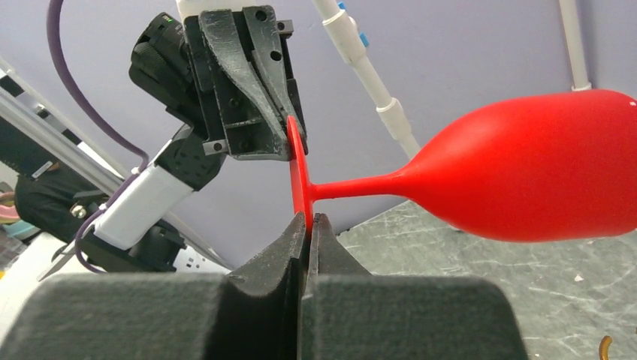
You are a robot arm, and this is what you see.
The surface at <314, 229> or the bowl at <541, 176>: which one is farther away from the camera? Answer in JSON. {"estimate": "bowl at <541, 176>"}
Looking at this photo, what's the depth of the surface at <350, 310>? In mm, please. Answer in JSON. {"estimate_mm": 32}
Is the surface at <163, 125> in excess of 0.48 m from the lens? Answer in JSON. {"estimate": true}
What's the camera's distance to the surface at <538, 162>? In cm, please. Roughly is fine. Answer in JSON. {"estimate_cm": 14}
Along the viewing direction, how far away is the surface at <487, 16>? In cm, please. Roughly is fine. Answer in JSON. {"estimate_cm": 62}
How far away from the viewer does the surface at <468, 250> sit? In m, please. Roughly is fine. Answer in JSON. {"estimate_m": 0.63}
